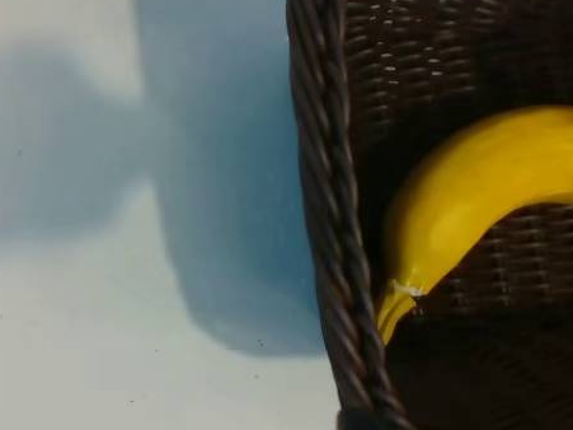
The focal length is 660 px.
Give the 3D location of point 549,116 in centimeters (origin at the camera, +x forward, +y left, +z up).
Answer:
(14.6, -5.7, 2.1)

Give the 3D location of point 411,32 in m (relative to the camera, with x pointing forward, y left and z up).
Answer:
(0.155, -0.029, 0.042)

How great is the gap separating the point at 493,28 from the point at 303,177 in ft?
0.23

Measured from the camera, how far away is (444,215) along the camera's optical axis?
0.449 ft

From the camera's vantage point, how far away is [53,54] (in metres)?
0.14

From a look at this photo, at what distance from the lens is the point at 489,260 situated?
157 mm

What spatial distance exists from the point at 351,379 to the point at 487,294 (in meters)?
0.06

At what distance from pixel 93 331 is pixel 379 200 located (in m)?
0.07

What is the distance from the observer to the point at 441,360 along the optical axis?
0.491 ft

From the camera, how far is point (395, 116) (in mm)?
155

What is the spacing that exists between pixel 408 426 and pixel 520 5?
10.1 cm

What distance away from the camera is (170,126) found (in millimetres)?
149

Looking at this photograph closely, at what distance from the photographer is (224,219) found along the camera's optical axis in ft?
0.49

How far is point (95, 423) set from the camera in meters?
0.14

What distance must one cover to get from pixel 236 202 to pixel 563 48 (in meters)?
0.09

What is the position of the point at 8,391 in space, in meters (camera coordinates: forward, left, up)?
(0.130, 0.056, -0.036)

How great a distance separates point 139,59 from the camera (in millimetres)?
148

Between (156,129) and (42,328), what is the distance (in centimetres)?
5.0
